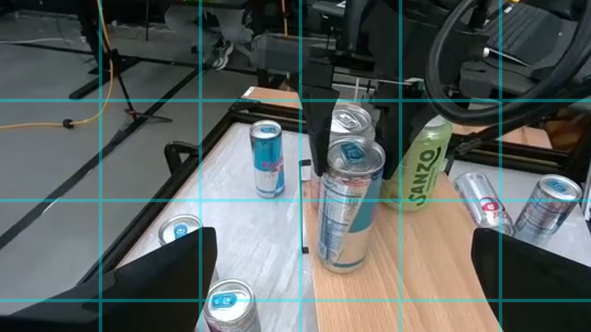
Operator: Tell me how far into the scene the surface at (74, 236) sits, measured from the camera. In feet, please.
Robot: approx. 5.5ft
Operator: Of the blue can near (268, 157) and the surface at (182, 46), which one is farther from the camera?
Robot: the surface at (182, 46)
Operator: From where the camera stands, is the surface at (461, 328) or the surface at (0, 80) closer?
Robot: the surface at (461, 328)
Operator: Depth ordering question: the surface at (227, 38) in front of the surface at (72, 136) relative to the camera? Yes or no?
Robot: no
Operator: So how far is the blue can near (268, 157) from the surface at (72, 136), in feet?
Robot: approx. 7.3ft
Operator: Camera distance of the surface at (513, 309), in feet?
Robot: approx. 0.3ft
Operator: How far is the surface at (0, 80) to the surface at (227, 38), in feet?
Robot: approx. 6.1ft
